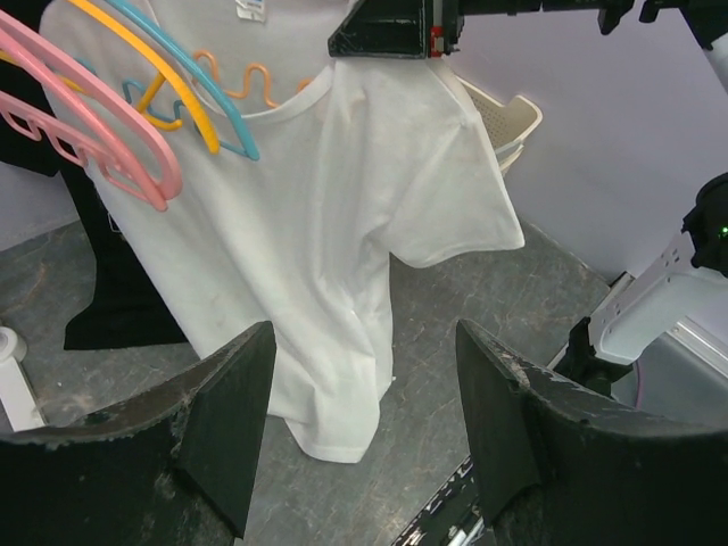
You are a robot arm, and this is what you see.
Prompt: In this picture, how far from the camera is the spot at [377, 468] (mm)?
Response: Its depth is about 589 millimetres.

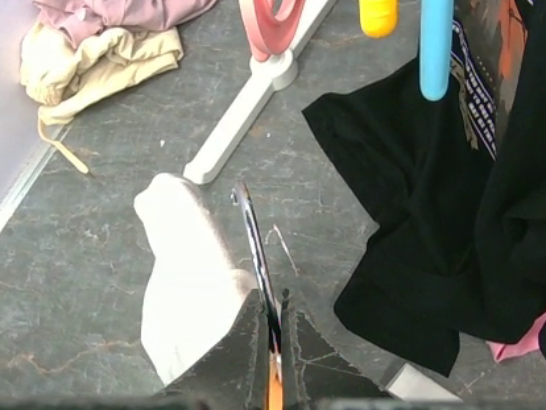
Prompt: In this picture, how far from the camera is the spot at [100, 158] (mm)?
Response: Its depth is about 704 millimetres.

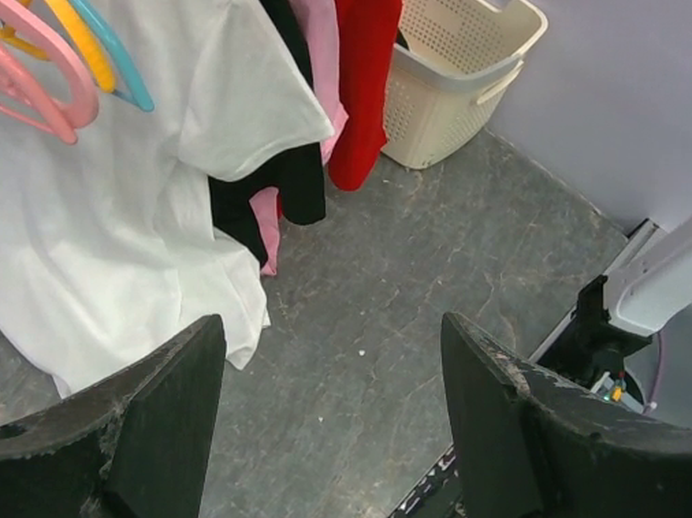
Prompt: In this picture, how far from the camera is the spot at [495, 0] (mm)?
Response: Its depth is about 842 millimetres.

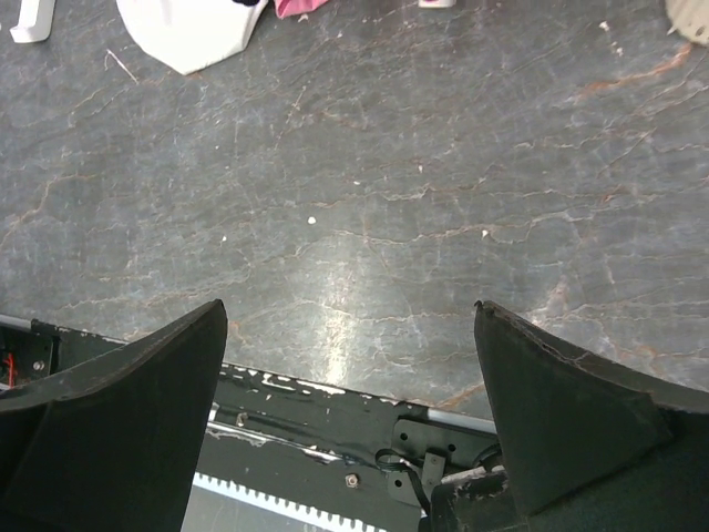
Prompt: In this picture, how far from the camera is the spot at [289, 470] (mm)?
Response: Its depth is about 402 millimetres.

